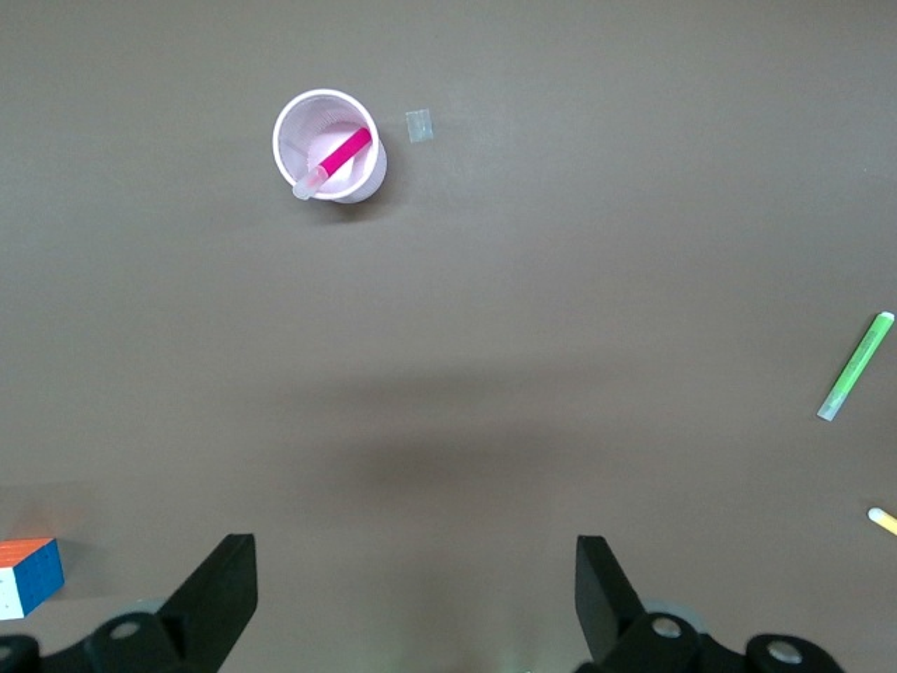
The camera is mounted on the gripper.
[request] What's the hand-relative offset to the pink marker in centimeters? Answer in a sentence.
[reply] 11.5 cm to the left, 16.4 cm up and 30.4 cm forward to get there.
